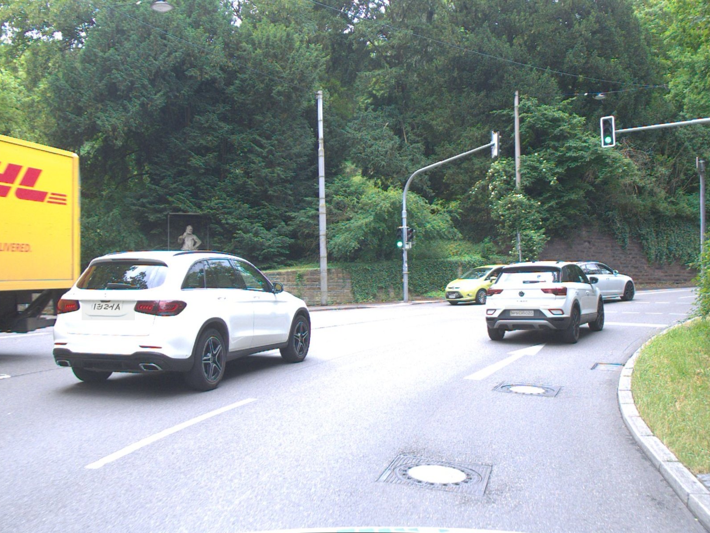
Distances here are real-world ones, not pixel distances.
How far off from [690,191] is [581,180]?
12.9m

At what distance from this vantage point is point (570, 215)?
127ft

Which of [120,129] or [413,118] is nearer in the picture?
[120,129]

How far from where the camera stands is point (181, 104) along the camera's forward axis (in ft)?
110

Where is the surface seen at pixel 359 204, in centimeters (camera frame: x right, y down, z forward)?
(23, -304, 3668)

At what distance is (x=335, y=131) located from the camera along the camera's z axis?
141 feet

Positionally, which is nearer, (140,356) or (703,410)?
(703,410)

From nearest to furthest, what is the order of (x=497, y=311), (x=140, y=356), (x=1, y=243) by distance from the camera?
(x=140, y=356) → (x=1, y=243) → (x=497, y=311)

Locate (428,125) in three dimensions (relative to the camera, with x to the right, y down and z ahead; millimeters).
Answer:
(4063, -7375, 39482)

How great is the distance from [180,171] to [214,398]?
28.3m

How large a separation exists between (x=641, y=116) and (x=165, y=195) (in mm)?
25816

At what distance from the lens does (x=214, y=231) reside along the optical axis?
35048 millimetres

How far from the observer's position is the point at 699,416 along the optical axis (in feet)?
21.0

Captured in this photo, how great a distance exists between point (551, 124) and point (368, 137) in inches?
370

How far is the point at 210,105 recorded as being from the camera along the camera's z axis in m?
34.7

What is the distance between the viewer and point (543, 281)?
13.7 meters

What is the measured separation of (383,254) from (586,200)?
1185 cm

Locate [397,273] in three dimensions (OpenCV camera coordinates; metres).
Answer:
(2.00, 0.31, 33.58)

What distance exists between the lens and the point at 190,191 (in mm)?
35034

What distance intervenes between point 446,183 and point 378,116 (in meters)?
9.06

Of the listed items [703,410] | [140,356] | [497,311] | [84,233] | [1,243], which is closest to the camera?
[703,410]

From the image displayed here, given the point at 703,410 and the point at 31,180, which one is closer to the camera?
the point at 703,410

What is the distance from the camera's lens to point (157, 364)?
7651mm
